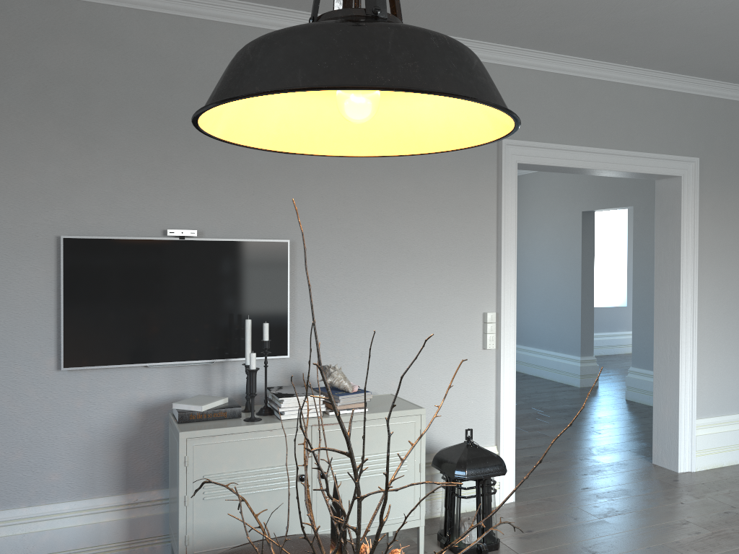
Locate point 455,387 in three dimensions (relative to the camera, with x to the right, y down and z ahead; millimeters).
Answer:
(501, 670, 3752)

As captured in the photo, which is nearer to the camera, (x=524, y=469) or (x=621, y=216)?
(x=524, y=469)

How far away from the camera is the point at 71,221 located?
2925 mm

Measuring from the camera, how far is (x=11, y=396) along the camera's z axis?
2.84m

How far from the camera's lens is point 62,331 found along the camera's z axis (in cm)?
288

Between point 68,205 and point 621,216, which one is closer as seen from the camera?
point 68,205

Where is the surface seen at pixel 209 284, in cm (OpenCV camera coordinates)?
(-78, 6, 314)

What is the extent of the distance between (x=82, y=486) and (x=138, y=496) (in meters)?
0.25

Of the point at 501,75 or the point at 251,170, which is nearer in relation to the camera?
the point at 251,170

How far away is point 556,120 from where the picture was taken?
158 inches

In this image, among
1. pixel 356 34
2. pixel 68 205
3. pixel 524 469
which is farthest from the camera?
pixel 524 469

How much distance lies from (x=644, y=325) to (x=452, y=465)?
14.1 feet

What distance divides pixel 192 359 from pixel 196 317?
20cm

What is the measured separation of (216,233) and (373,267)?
874mm

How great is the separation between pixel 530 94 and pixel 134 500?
3161 mm

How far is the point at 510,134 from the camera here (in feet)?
3.37

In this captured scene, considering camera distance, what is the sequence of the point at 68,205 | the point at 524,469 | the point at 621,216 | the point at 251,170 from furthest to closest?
1. the point at 621,216
2. the point at 524,469
3. the point at 251,170
4. the point at 68,205

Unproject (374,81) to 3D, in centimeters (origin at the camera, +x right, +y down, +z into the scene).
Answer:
(1, -23, 77)

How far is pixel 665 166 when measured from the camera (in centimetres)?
436

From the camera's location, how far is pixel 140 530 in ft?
9.92

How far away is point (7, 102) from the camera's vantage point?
2.82 m

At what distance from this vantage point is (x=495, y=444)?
3869 millimetres

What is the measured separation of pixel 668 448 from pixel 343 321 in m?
2.70
